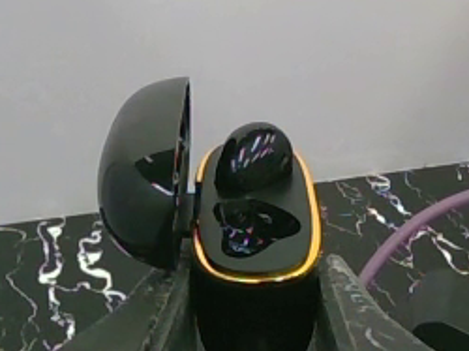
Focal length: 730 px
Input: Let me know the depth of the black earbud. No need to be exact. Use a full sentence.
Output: From the lens, the black earbud is about 15 centimeters away.
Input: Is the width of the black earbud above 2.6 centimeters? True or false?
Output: false
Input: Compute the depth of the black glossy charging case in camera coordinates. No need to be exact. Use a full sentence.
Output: The picture puts the black glossy charging case at a depth of 13 centimeters.
